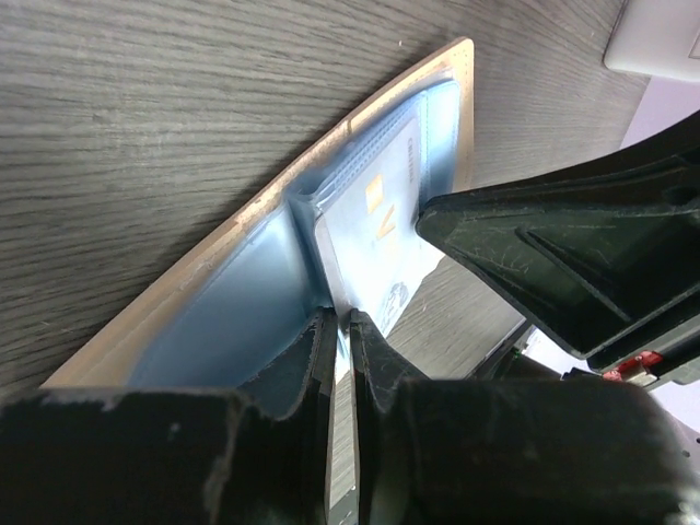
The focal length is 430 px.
please estimate depth for the spot at (374,19)
(Unit: cm) Just the number.
=> 11.6
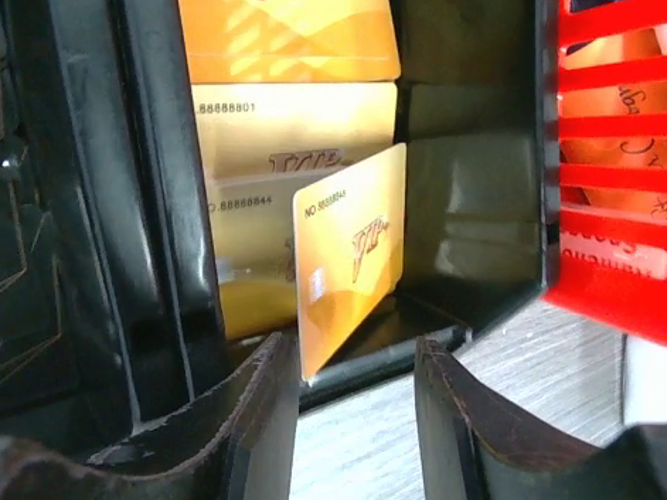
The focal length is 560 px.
please estimate depth for the spot at (217,262)
(Unit: cm) Just the number.
=> 17.7
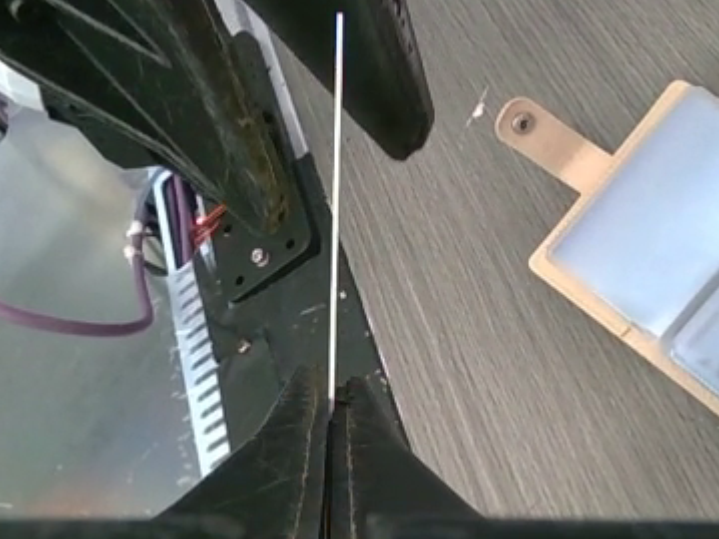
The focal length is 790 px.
please estimate depth for the spot at (427,253)
(Unit: cm) Just the number.
=> 39.9
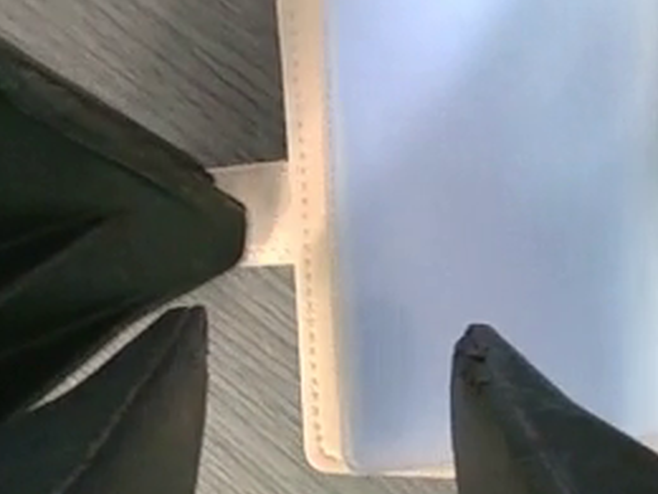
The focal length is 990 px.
please estimate depth for the spot at (18,29)
(Unit: cm) Just the number.
=> 22.7
